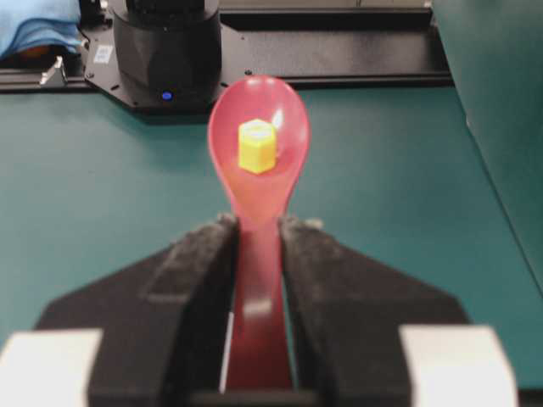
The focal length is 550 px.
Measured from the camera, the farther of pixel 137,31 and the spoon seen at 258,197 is pixel 137,31.
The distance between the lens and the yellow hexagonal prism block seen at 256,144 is 19.1 centimetres.
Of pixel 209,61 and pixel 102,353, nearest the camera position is pixel 102,353.
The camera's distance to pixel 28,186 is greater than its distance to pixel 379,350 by 46.8 centimetres.
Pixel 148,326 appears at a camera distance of 7.9 centimetres.
